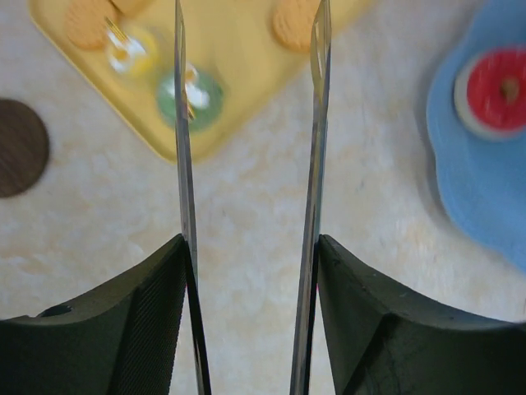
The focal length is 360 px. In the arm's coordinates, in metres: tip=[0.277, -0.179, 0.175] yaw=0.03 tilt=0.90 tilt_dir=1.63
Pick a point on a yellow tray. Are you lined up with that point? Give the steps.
Yellow tray: pixel (233, 48)
Where the gripper would land if lowered straight down: (261, 224)
Error right in the image ≈ -0.024 m
Error up in the image ≈ 0.153 m
Image right, in the arm's axes = (cos(yaw), sin(yaw)) = (cos(0.03), sin(0.03)) = (1.000, 0.030)
Image up, in the arm's axes = (-sin(yaw), cos(yaw)) = (-0.030, 1.000)
Move = error right × image right + error up × image up = -0.024 × (1.000, 0.030) + 0.153 × (-0.030, 1.000) = (-0.029, 0.152) m
New position = tip + move = (0.277, -0.179) + (-0.029, 0.152) = (0.248, -0.027) m
Distance to move = √((-0.029)² + 0.152²) = 0.155 m
Lined up (within 0.02 m)? 0.155 ≥ 0.02, so no
